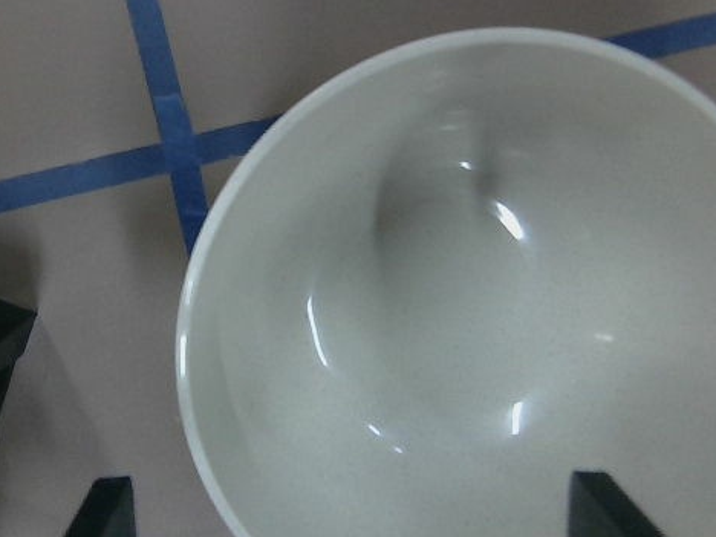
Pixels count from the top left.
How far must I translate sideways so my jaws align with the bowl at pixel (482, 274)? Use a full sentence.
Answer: The left-right offset of the bowl at pixel (482, 274) with respect to the end effector is 1.9 in to the right.
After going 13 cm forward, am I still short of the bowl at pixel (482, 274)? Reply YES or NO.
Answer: NO
